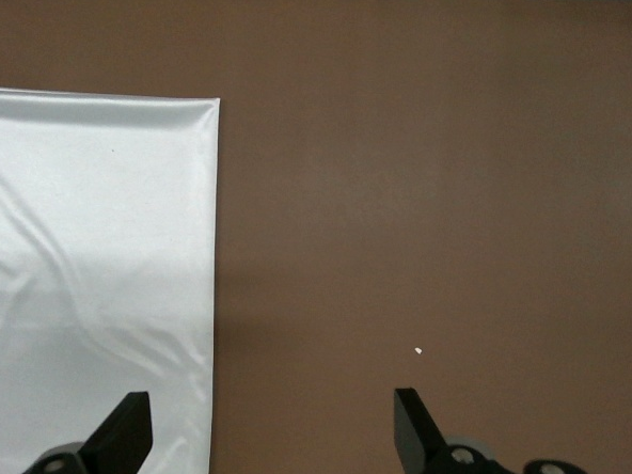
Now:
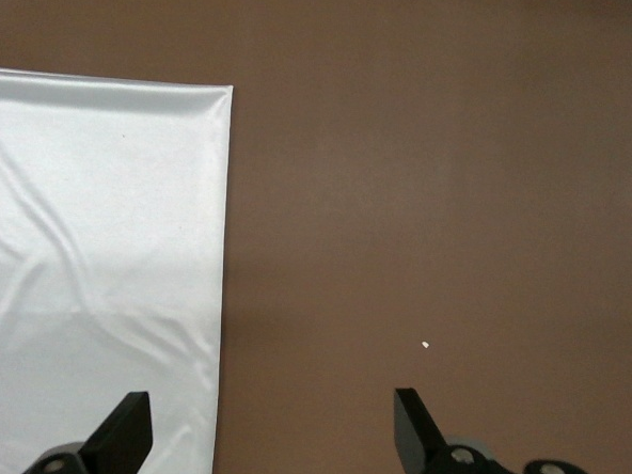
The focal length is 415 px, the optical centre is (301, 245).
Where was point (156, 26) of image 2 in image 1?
[142, 41]
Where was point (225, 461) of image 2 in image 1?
[221, 473]
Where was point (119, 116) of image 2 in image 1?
[107, 131]
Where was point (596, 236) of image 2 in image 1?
[586, 238]
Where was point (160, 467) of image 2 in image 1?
out of view
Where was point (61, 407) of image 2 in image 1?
[56, 422]
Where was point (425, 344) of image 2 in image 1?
[418, 350]
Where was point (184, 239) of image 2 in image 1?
[175, 251]
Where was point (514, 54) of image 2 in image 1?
[498, 60]
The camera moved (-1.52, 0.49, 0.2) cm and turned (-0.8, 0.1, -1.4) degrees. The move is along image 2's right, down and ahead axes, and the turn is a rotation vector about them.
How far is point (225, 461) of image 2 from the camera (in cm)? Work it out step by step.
Same point in image 1: (221, 473)
Lens distortion: small
Without the rotation = (221, 473) rotated by (0.8, -0.1, 1.4) degrees = (215, 464)
Disparity in x = 215 − 225 = -10 px
Pixels from centre = 215 − 301 = -86 px
Depth = (focal length × move right − pixels from centre × move ahead) / disparity = (415 × (-1.52) − (-86) × 0.2) / (-10) = (-630.8 − (-17.2)) / (-10) = -613.6 / (-10) = 61.4 cm
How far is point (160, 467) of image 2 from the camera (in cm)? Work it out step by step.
Same point in image 1: out of view, so can't triangulate
Estimated depth ≈ 60.2 cm
